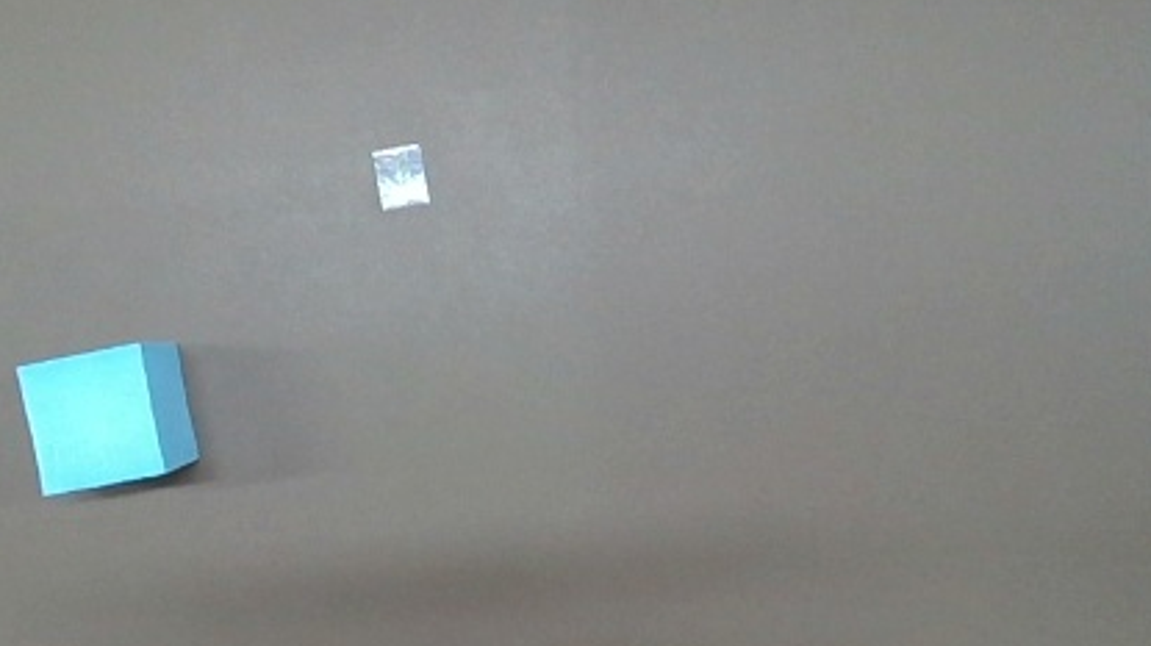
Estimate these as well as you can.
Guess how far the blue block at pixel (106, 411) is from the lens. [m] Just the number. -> 0.499
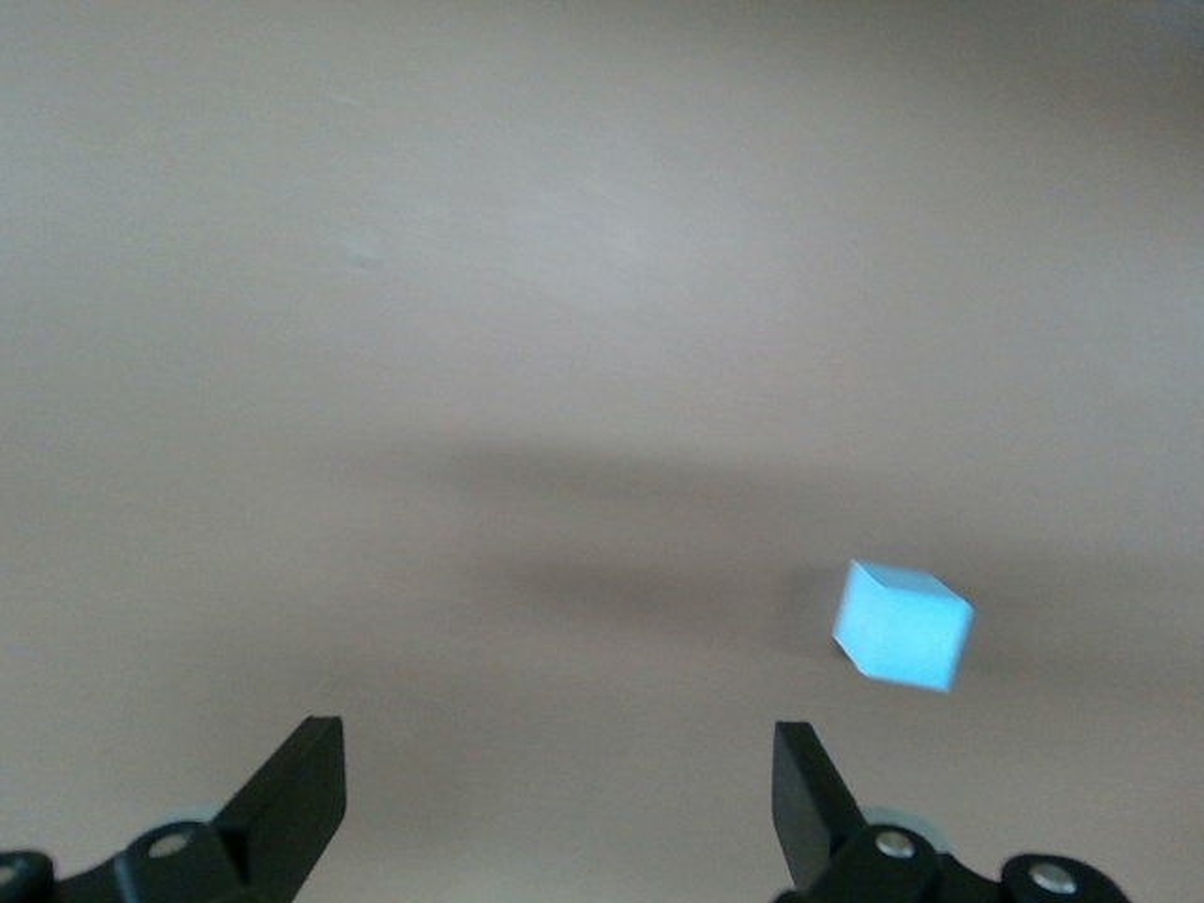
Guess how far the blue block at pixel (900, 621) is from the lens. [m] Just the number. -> 0.472
